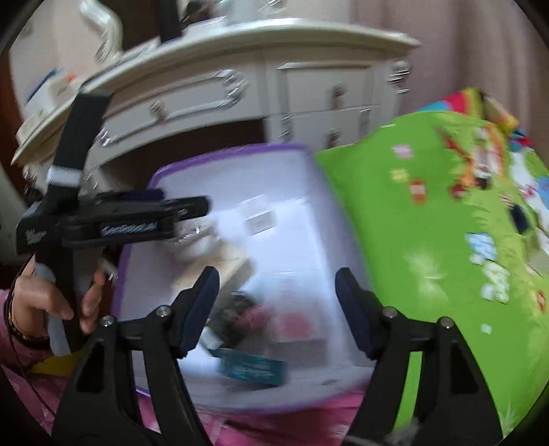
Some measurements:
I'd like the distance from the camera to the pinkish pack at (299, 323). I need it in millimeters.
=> 211 millimeters.
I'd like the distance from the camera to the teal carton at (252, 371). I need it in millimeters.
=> 178 millimeters.
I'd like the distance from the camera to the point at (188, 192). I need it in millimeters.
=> 339 millimeters.
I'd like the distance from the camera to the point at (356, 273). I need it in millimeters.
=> 170 millimeters.
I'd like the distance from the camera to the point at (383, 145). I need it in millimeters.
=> 218 millimeters.
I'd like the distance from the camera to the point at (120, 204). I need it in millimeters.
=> 105 millimeters.
